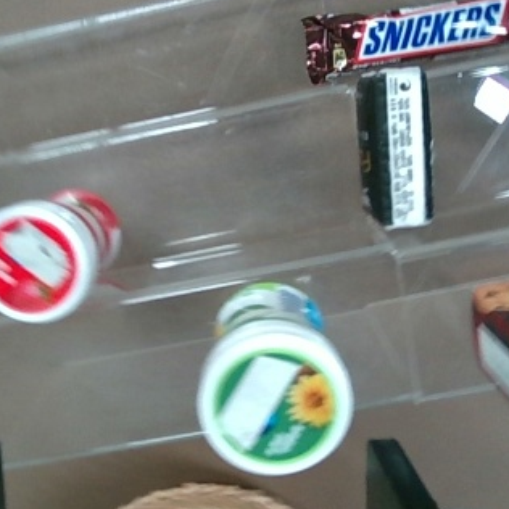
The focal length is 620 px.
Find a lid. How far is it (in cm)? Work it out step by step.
Pixel: (31, 248)
Edge pixels: (33, 202), (33, 321)
Size in pixels = 321 - 202 = 119 px
Actual size ≈ 5.5 cm
Distance from the camera = focal length · actual size / size in pixels = 620 · 5.5 / 119 = 28.7 cm
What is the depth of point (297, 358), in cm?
22.0
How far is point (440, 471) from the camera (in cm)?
46.9
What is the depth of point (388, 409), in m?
0.462
